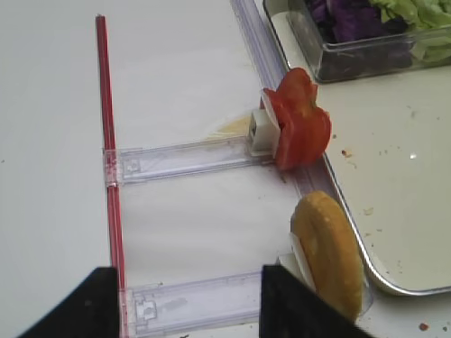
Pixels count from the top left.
Measured from the fingertips, the red strip is 266 mm away.
